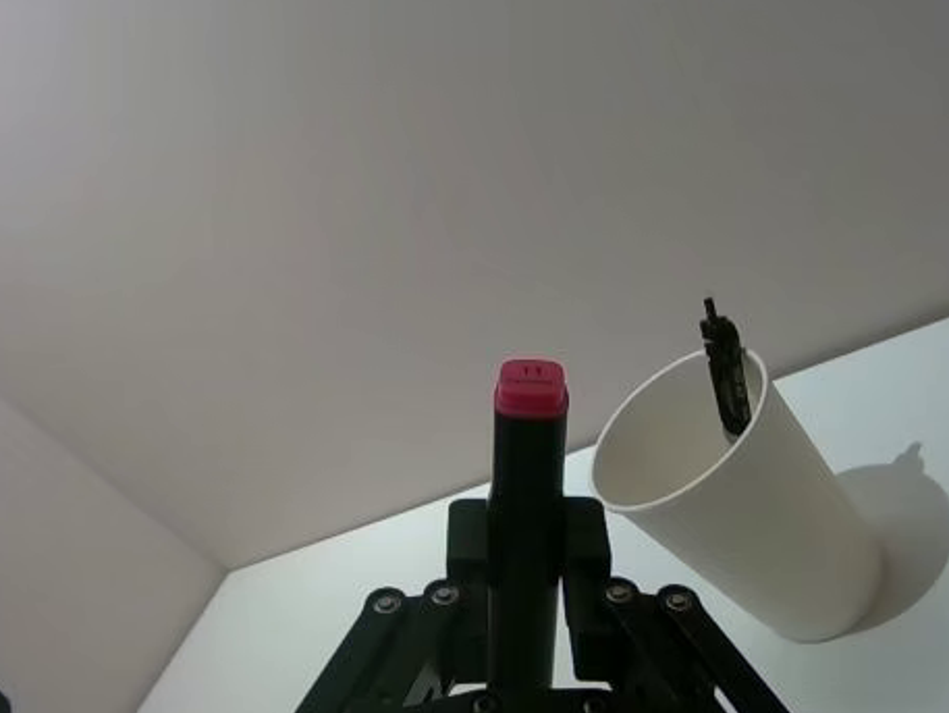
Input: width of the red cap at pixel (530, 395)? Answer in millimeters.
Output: 13 mm
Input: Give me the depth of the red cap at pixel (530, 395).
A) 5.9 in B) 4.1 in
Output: A)
